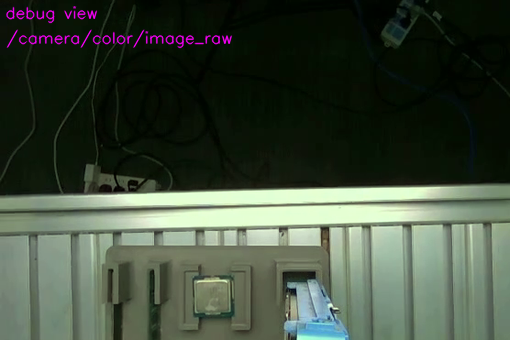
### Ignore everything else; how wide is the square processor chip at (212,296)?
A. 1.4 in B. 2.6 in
A. 1.4 in

